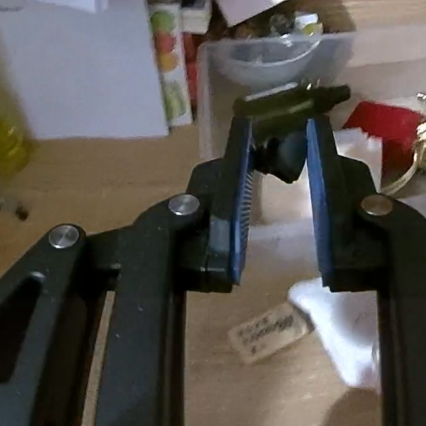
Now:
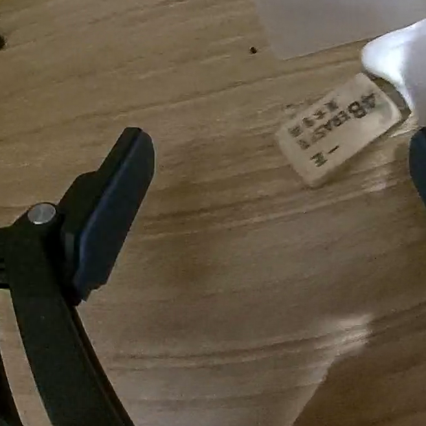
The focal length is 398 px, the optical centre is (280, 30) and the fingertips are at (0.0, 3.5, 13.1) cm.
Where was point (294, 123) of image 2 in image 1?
[240, 327]
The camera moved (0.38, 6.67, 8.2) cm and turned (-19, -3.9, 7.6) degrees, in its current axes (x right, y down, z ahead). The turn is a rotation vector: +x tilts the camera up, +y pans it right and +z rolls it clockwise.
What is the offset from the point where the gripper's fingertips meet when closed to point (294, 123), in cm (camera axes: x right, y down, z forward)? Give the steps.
In image 1: (240, 327)
Lens distortion: too large to triangulate
Depth by eye ≈ 13.4 cm
Right of the camera = (x - centre x) · depth / focal length = (294 - 280) · 13.4 / 398 = 0.5 cm
Down from the camera = (y - centre y) · depth / focal length = (123 - 30) · 13.4 / 398 = 3.1 cm
Offset = (right, down, depth) - fingertips = (0.5, 3.1, 13.4) - (0.0, 3.5, 13.1) = (0.5, -0.4, 0.3) cm
If I closed now, would that point be between the fingertips? yes
